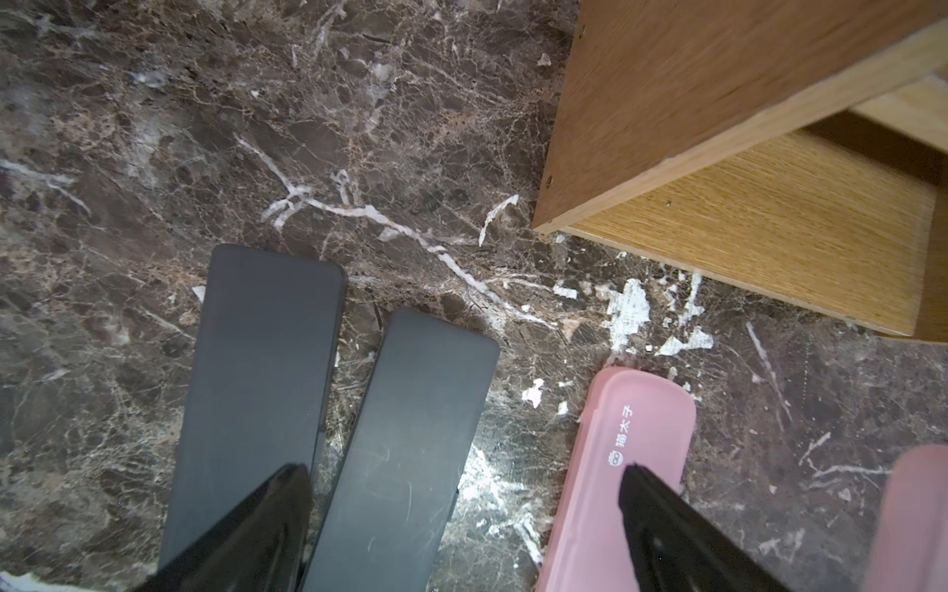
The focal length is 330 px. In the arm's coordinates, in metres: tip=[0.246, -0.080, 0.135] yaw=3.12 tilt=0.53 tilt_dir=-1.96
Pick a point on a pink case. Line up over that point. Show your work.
Pink case: pixel (637, 401)
Going straight down, the gripper lands at: (429, 393)
Error right in the picture ≈ 0.138 m
Error up in the picture ≈ -0.014 m
Picture right, in the arm's axes = (cos(yaw), sin(yaw)) = (cos(3.12), sin(3.12)) = (-1.000, 0.022)
Picture up, in the arm's axes = (-sin(yaw), cos(yaw)) = (-0.022, -1.000)
Move = error right * picture right + error up * picture up = 0.138 * (-1.000, 0.022) + (-0.014) * (-0.022, -1.000) = (-0.138, 0.017) m
Target = tip + move = (0.246, -0.080) + (-0.138, 0.017) = (0.108, -0.063) m
Distance to move = sqrt((-0.138)^2 + 0.017^2) = 0.139 m
Lined up before the move (within 0.02 m)? 0.139 >= 0.02, so no
